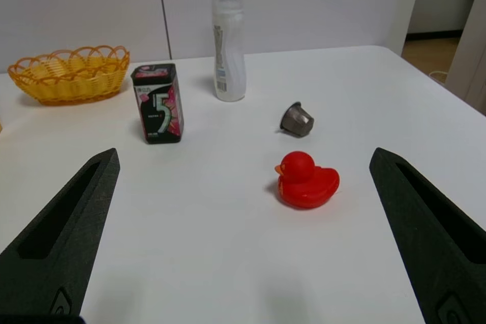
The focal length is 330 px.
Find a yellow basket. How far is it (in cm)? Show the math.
Pixel: (66, 77)
Opposite edges: (16, 84), (126, 69)
Size in pixels = √((126 − 16)² + (84 − 69)²) = 111 px
Real size ≈ 15.9 cm
Distance = focal length × real size ÷ size in pixels = 330 × 15.9 ÷ 111 = 47.3 cm
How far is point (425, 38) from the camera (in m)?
2.979
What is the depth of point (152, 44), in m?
0.613
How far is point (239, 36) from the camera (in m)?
0.417
